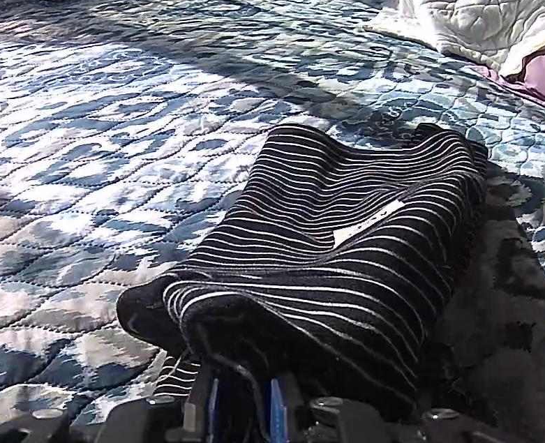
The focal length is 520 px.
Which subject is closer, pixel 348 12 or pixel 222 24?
pixel 222 24

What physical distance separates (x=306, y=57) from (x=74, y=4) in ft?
1.889

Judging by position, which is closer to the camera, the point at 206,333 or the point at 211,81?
the point at 206,333

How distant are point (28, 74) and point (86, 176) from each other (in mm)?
314

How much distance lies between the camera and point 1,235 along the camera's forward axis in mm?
372

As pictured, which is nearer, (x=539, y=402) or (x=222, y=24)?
(x=539, y=402)

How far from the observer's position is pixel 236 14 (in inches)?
38.68

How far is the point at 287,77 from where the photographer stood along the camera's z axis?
68.5cm

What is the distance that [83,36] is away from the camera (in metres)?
0.800

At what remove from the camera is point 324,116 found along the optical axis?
0.603 m

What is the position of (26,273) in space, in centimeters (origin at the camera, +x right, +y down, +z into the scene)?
(-17.5, 3.6, 34.1)

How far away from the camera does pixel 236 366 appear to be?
14.3 cm

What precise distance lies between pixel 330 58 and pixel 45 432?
76.9cm

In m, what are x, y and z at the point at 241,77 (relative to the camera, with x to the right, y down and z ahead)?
(-0.039, -0.191, 0.668)

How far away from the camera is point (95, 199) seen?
16.69 inches

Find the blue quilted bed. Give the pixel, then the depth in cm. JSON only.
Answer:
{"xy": [19, 170], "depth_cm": 44.7}

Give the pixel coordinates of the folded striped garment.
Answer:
[333, 254]

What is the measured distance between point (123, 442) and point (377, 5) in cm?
125.5

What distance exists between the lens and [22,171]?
44.8 centimetres
